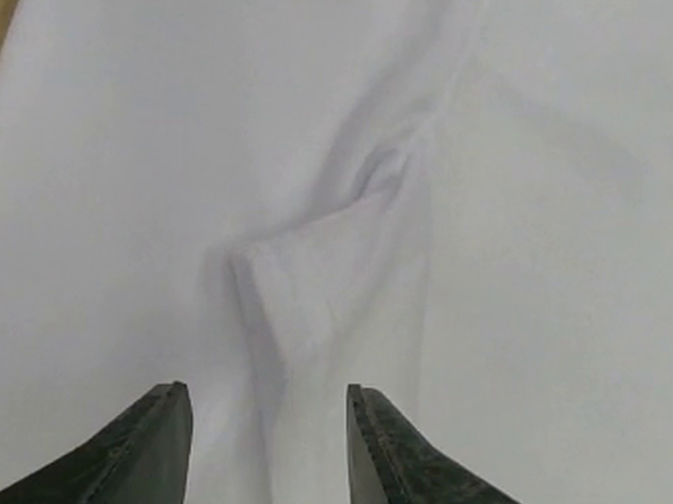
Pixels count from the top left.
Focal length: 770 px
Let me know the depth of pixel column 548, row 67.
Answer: That's 21.2 cm.
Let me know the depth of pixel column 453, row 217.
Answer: That's 21.3 cm.
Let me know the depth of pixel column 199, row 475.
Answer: That's 21.0 cm.
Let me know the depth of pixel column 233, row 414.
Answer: That's 20.9 cm.
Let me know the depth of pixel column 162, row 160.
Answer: That's 19.0 cm.
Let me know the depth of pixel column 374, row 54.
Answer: That's 19.9 cm.
